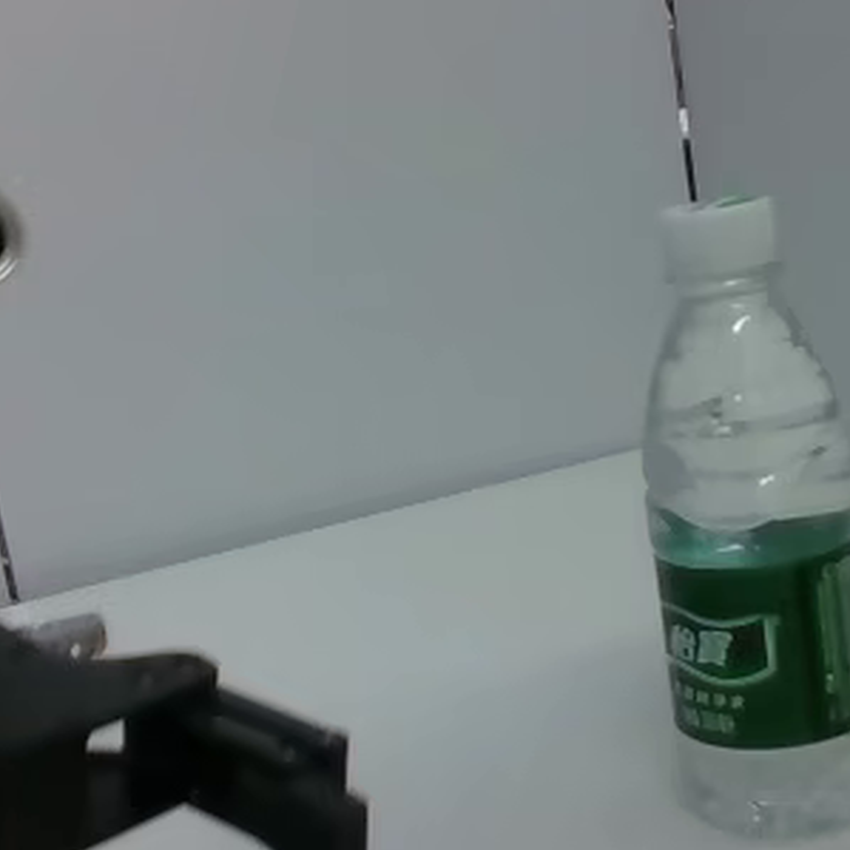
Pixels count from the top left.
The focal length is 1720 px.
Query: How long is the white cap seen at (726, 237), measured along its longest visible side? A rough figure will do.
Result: 0.03 meters
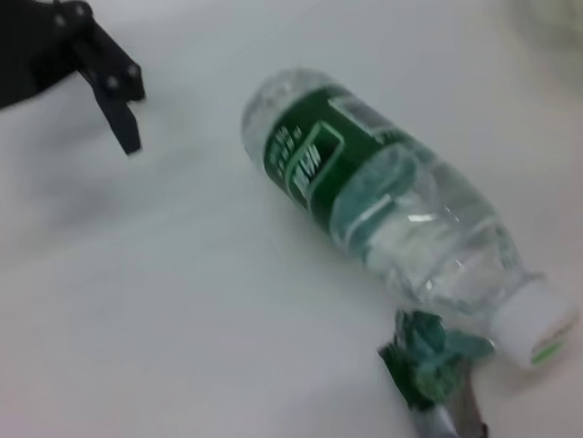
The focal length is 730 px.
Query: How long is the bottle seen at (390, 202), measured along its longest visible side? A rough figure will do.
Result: 0.18 meters
